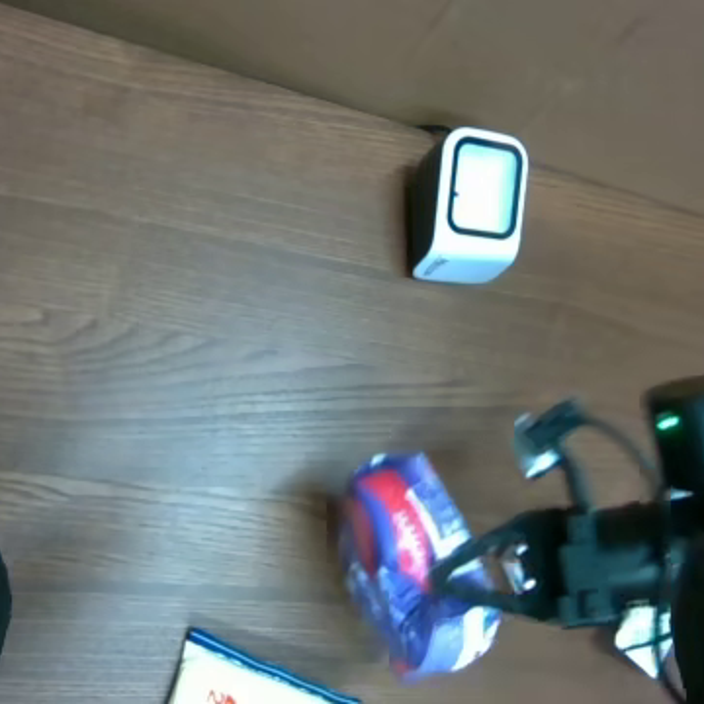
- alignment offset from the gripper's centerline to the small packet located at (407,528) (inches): right by 2.0, down by 8.6
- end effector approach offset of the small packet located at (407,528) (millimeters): 258
